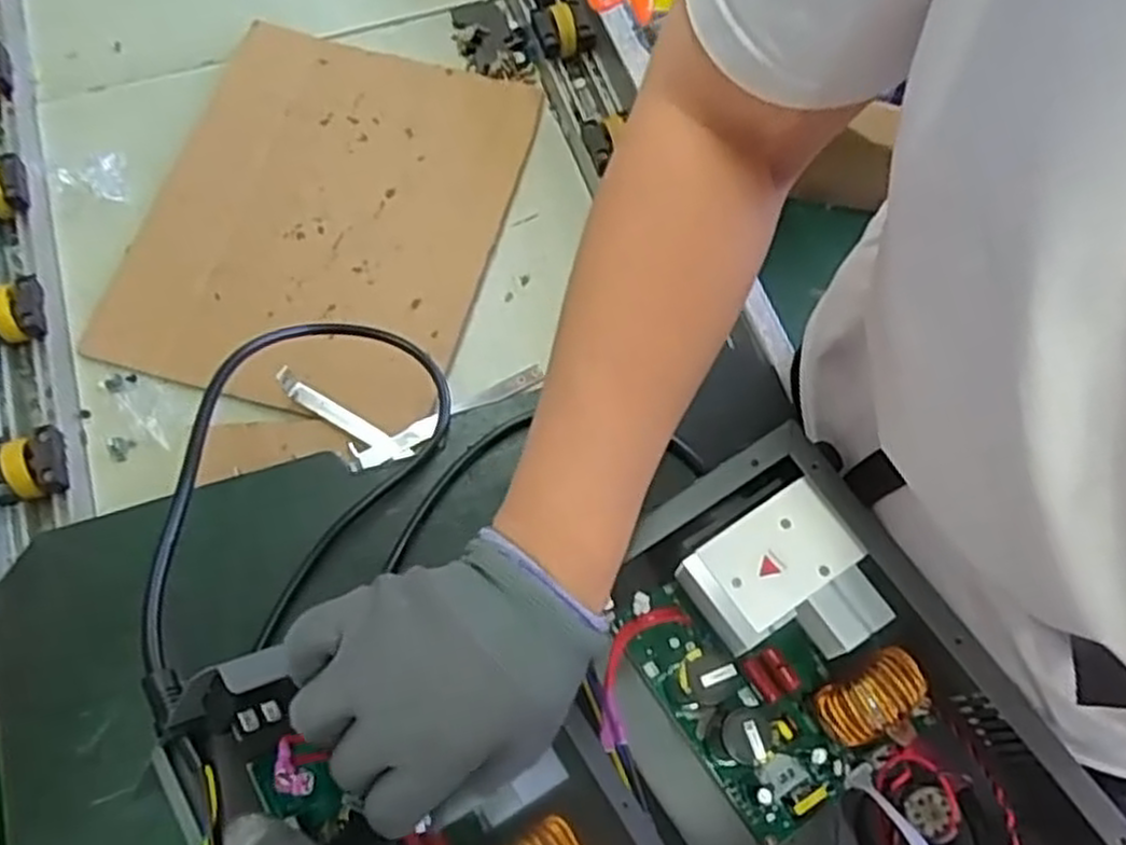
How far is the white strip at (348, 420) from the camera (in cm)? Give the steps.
Edges: (277, 373), (411, 452)
Real size ≈ 13.2 cm
Apparent size = √((411 − 277)² + (452 − 373)²) = 156 px
Focal length ≈ 820 px
Distance from the camera = focal length × real size ÷ apparent size = 820 × 13.2 ÷ 156 = 69.4 cm
